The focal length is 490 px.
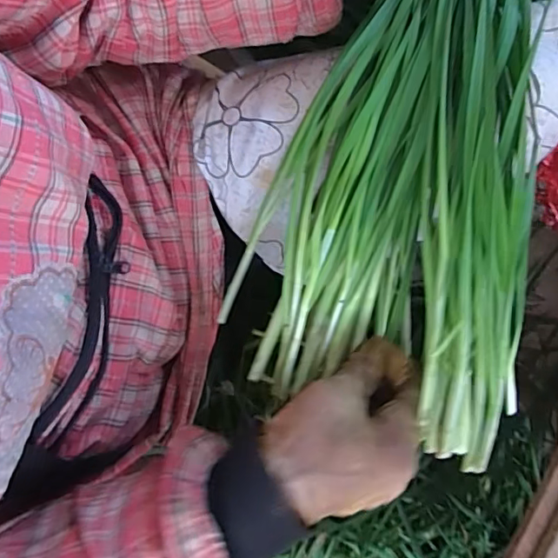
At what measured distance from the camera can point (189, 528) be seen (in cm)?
25.2

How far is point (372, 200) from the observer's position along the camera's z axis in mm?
285

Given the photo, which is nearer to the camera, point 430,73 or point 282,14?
point 430,73

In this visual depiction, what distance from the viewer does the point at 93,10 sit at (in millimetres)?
286

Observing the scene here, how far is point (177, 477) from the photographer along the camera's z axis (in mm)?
265

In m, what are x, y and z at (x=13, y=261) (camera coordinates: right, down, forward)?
(-0.119, -0.011, 0.230)

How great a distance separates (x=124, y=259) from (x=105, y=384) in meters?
0.078

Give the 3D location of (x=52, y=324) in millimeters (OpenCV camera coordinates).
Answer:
(-110, 19, 255)

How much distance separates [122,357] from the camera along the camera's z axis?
1.100 ft

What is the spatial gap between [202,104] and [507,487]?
2.033 feet

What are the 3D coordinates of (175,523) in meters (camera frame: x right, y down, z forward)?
(-0.047, 0.109, 0.251)

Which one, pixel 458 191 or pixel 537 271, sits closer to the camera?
pixel 458 191

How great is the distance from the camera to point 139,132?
1.183 ft

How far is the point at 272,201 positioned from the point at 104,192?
0.110 m

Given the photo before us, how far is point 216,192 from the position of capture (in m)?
0.368

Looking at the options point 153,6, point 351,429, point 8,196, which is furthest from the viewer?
point 153,6

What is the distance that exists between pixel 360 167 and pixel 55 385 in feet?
0.709

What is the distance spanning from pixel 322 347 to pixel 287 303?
3.3 centimetres

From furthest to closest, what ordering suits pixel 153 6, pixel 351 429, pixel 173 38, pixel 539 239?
pixel 539 239
pixel 173 38
pixel 153 6
pixel 351 429

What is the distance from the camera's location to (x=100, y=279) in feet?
1.040

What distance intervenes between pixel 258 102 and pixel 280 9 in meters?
0.069

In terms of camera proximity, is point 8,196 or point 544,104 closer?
point 8,196

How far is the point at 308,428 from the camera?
268 mm
